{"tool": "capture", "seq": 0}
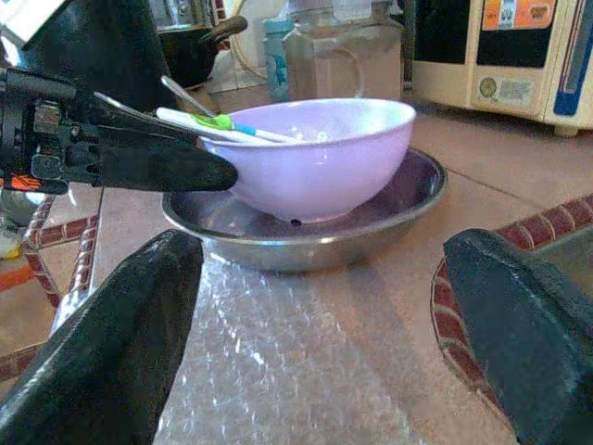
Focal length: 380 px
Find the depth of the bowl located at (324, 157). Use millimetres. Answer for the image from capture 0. 197 millimeters
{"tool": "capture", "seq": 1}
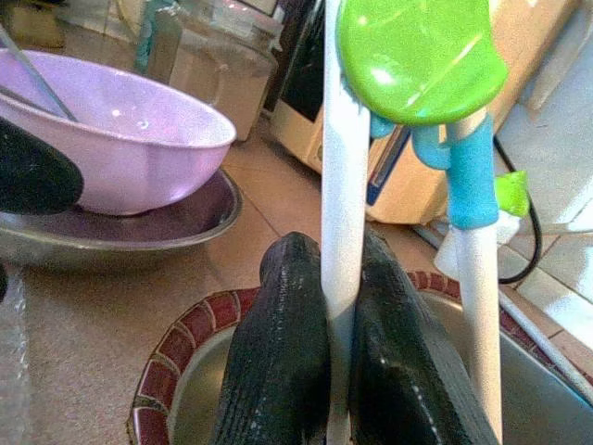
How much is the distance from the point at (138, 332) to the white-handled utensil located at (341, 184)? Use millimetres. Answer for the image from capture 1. 141 millimeters
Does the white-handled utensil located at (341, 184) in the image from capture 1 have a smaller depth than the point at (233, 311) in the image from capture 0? yes
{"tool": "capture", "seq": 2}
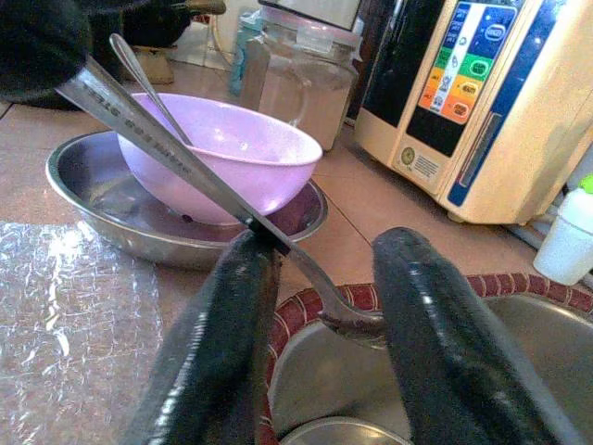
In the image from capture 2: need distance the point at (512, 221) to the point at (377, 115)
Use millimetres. 191 millimeters
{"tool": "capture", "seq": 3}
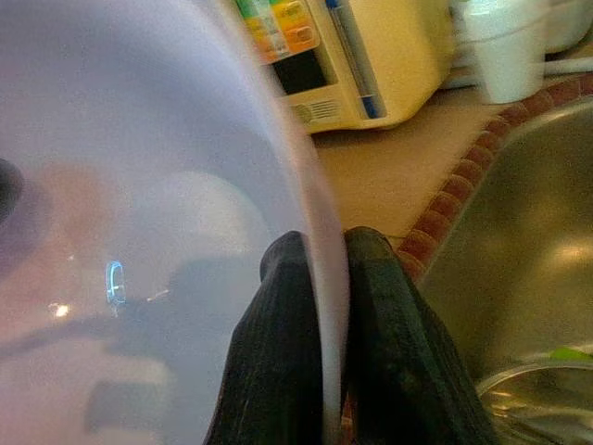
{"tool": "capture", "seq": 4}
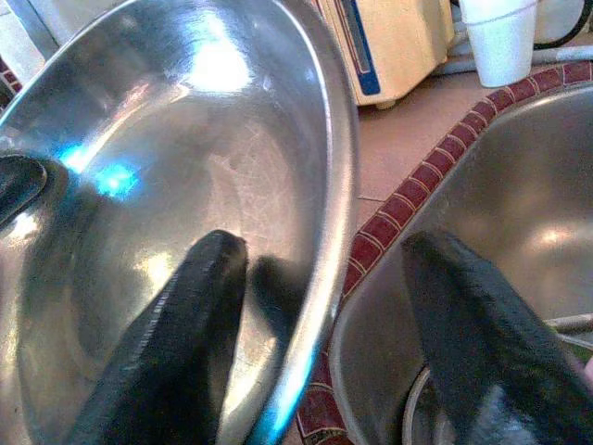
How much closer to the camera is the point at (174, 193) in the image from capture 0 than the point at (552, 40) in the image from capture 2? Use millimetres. 45 millimeters
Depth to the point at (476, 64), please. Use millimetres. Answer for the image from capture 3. 276 millimeters
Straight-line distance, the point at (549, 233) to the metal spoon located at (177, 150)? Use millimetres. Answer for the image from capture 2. 362 millimeters
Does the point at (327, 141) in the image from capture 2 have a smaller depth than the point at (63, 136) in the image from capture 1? no
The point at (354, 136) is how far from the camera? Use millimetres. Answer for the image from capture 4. 78 millimeters
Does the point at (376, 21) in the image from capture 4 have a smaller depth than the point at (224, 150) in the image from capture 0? no
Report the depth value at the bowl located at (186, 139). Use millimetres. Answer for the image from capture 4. 151 millimeters
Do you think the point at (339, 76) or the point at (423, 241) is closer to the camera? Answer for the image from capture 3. the point at (423, 241)
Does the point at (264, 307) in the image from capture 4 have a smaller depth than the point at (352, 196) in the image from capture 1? no
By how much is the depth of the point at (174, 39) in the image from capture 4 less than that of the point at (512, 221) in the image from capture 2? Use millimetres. 223 millimeters
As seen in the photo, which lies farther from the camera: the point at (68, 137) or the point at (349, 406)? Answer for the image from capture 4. the point at (68, 137)
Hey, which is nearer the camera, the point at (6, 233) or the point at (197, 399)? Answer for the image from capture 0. the point at (197, 399)
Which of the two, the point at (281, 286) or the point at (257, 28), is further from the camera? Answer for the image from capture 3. the point at (257, 28)
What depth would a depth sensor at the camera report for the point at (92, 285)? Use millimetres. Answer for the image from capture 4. 151 millimeters
